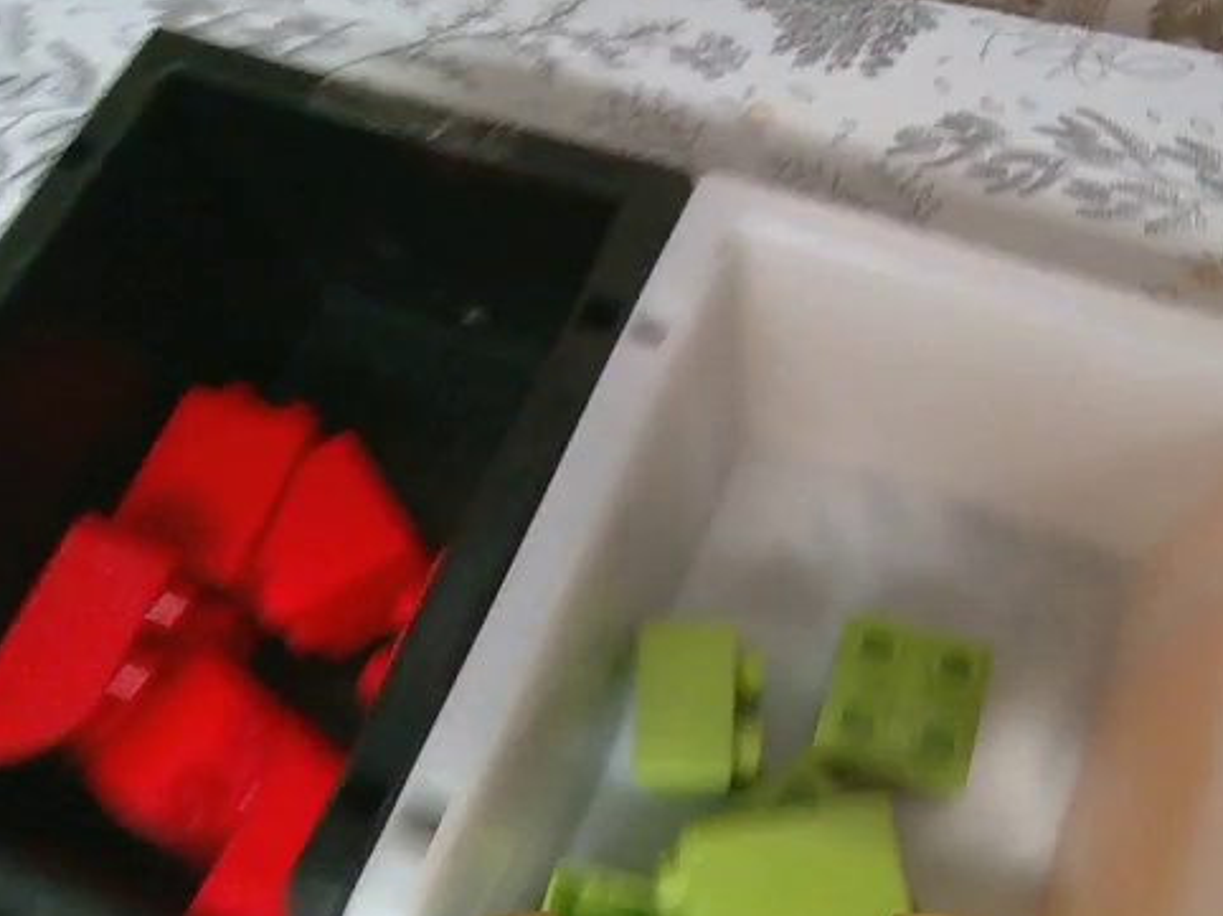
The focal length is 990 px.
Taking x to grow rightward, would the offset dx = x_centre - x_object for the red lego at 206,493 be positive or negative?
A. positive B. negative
A
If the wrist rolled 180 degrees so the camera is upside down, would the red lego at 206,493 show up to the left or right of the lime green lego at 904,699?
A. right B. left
A
